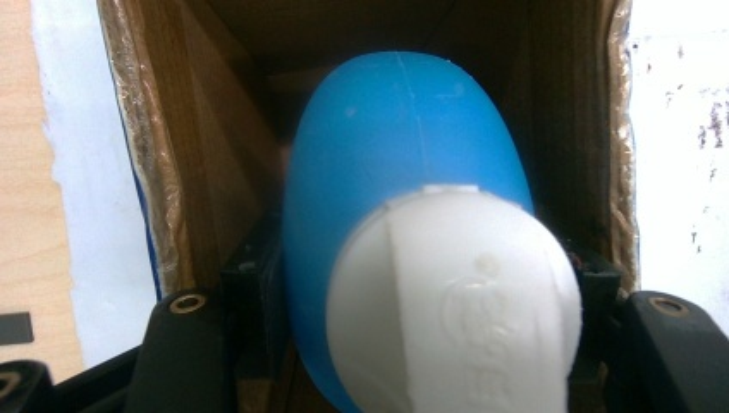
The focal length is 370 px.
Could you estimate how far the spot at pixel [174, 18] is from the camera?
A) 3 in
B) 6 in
A
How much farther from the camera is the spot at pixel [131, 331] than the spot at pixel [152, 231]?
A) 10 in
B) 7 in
B
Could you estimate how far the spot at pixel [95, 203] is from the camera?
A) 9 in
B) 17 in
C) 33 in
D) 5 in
A
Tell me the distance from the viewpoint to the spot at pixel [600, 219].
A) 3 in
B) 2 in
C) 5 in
A
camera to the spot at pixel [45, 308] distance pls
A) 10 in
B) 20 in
A
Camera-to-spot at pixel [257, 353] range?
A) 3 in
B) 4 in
A
